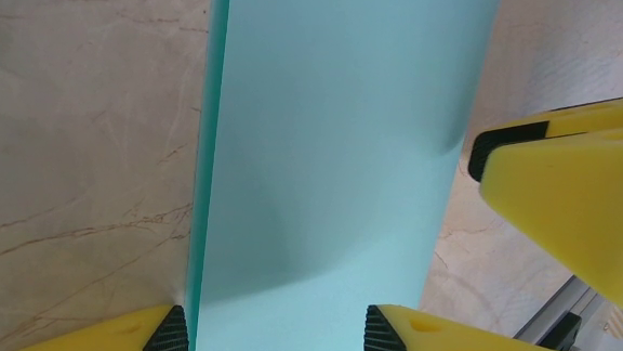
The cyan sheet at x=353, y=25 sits 71 millimetres from the gripper's fingertips.
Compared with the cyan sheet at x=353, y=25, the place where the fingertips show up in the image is lower.
